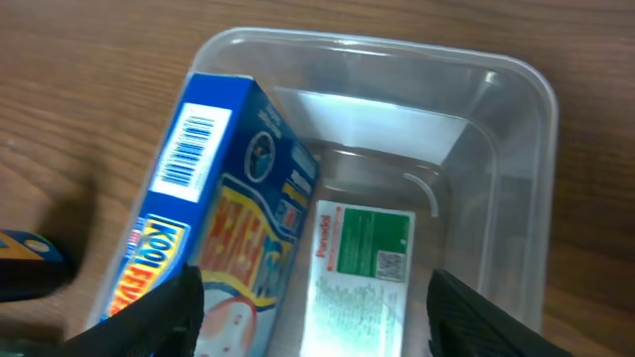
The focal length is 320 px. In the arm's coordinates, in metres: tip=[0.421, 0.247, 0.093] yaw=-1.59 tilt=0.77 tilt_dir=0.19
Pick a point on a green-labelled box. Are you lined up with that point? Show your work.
Green-labelled box: pixel (358, 269)
Where the gripper would land if lowered straight down: (341, 290)
Error right in the image ≈ 0.009 m
Error up in the image ≈ 0.010 m
Image right, in the arm's axes = (cos(yaw), sin(yaw)) = (cos(-1.59), sin(-1.59)) = (-0.019, -1.000)
Image up, in the arm's axes = (-sin(yaw), cos(yaw)) = (1.000, -0.019)
Move = error right * image right + error up * image up = 0.009 * (-0.019, -1.000) + 0.010 * (1.000, -0.019) = (0.010, -0.009) m
Goal = tip + move = (0.421, 0.247) + (0.010, -0.009) = (0.431, 0.238) m
Distance to move = sqrt(0.010^2 + (-0.009)^2) = 0.013 m
Lined up (within 0.02 m)? 0.013 < 0.02, so yes
